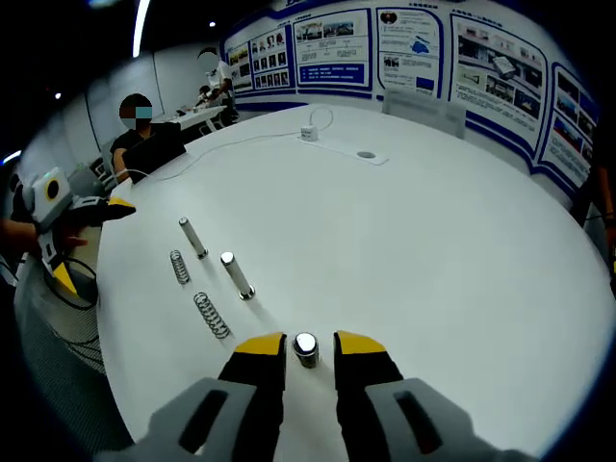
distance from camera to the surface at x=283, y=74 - 2.27 meters
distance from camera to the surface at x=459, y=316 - 0.16 meters
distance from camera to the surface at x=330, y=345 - 0.15 meters
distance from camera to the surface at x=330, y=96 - 2.09 meters
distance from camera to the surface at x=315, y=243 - 0.24 meters
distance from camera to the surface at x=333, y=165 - 0.38 meters
